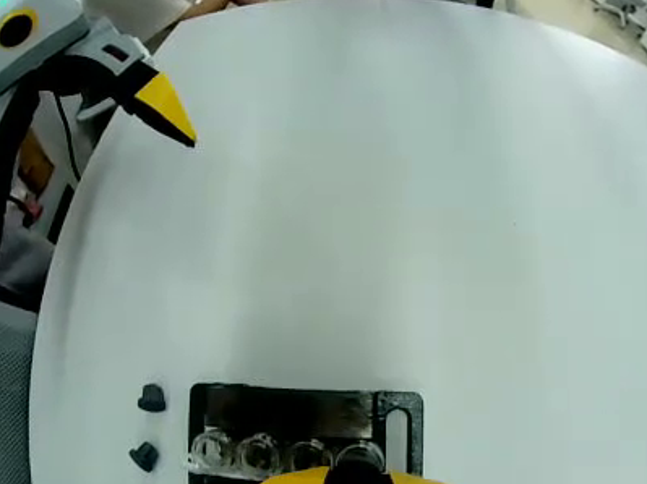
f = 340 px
- lens-to-dark metal vise located at [399, 415] distance: 17.0 centimeters
- depth reading for point [265, 138]: 27.6 centimeters
- point [449, 421] z distance from camera: 16.7 centimeters
- est. distance point [323, 368] to the dark metal vise located at [399, 415]: 5.2 centimeters
